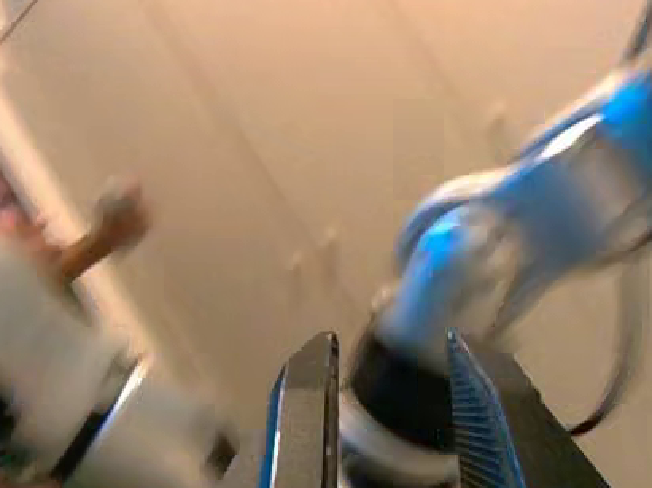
Q1. Which one is more in the foreground, the point at (x=525, y=469) or the point at (x=310, y=361)?
A1. point at (x=525, y=469)

Q2. I need to know if the point at (x=302, y=447) is closer than 7 inches to the camera. (Y/N)
A2. Y.

Q3. How far away from the viewer does the point at (x=323, y=399) sit (inches)?
A3. 3.4

